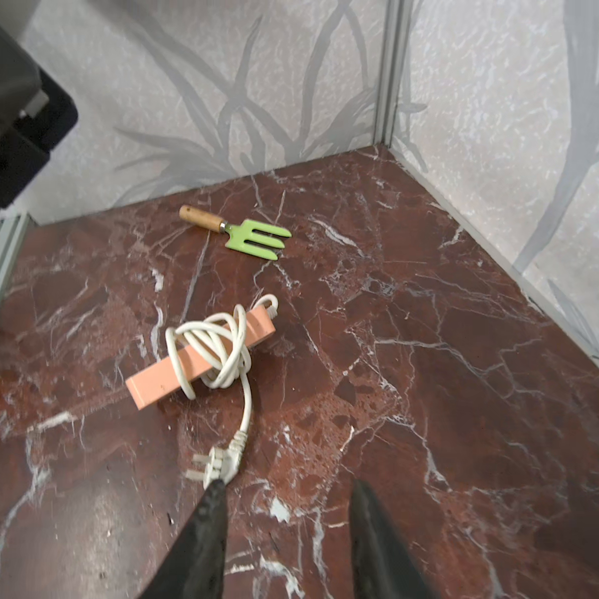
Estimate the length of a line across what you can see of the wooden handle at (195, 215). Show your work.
True size ≈ 7.8 cm
Edge pixels: (179, 210), (221, 225)
Size in pixels = √((221 - 179)² + (225 - 210)²) = 45 px
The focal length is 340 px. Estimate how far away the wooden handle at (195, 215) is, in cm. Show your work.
Depth = focal length × true size / size in pixels = 340 × 7.8 / 45 = 58.9 cm
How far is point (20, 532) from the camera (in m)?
0.316
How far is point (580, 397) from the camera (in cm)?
34.9
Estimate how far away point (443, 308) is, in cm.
43.1
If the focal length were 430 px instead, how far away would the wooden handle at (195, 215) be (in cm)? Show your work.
Depth = focal length × true size / size in pixels = 430 × 7.8 / 45 = 74.5 cm
